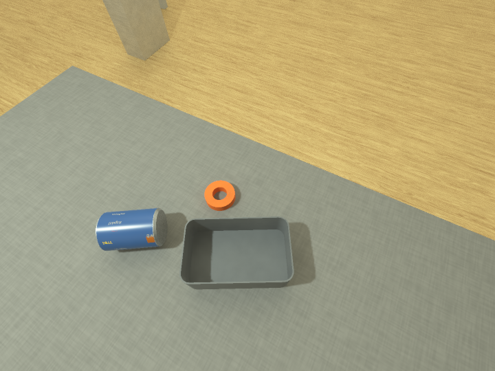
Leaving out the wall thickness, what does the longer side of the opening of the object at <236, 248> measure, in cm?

18.5 centimeters

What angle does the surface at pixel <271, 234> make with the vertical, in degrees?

90°

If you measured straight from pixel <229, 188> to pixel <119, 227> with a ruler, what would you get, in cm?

22.3 centimeters

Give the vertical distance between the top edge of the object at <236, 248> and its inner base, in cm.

6.4 centimeters

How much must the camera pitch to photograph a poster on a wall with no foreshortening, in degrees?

60°

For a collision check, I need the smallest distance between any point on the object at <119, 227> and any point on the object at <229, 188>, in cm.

8.7 centimeters

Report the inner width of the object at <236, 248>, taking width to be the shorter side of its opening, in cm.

11.0 centimeters

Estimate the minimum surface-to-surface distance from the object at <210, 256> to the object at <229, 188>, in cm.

4.3 centimeters

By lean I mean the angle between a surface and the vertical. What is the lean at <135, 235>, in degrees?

50°

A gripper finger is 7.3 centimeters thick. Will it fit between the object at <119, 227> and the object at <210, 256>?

No

